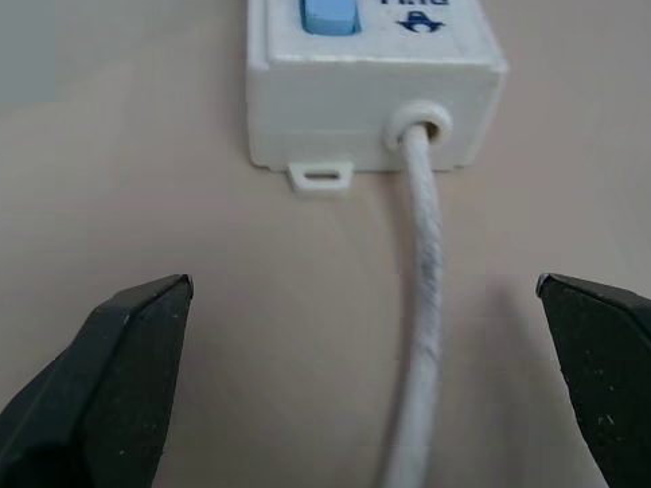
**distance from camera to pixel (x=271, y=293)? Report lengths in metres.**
Roughly 0.120m.

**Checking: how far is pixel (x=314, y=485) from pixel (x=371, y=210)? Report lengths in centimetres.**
Roughly 6.7cm.

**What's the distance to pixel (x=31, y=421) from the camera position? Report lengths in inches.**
Roughly 2.3in.

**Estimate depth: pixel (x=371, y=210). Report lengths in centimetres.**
Roughly 13.5cm.

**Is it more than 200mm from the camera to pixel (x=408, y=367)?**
No.

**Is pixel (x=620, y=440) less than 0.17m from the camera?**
Yes.

